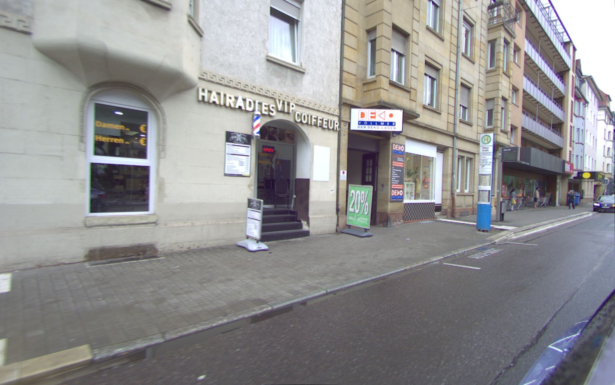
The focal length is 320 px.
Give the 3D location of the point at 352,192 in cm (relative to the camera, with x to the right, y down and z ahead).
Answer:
(158, 10, 1023)

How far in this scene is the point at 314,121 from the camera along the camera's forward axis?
9165 mm

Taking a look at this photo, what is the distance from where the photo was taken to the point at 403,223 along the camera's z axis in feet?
41.3

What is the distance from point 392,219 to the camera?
39.7 ft

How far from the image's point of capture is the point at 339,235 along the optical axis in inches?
371

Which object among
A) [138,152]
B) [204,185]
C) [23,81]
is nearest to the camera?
[23,81]

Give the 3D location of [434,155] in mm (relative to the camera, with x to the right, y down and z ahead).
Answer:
(5987, -1473, 14507)

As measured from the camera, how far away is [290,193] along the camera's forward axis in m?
11.4

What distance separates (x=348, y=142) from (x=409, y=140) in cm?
336

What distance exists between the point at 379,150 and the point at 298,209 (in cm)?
453

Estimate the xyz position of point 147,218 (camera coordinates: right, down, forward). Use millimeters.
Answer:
(-3059, 550, 6243)

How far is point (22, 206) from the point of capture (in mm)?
5052

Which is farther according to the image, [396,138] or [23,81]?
[396,138]

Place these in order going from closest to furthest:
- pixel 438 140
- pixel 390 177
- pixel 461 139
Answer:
pixel 390 177
pixel 438 140
pixel 461 139

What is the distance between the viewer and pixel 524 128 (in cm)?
2437

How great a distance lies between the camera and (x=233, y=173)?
750 centimetres

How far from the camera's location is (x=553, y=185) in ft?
110

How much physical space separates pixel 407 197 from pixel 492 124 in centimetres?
856

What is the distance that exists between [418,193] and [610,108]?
7043 cm

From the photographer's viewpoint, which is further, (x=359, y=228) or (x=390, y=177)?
(x=390, y=177)

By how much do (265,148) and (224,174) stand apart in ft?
15.1

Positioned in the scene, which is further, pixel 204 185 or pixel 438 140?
pixel 438 140

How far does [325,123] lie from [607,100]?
76561 mm
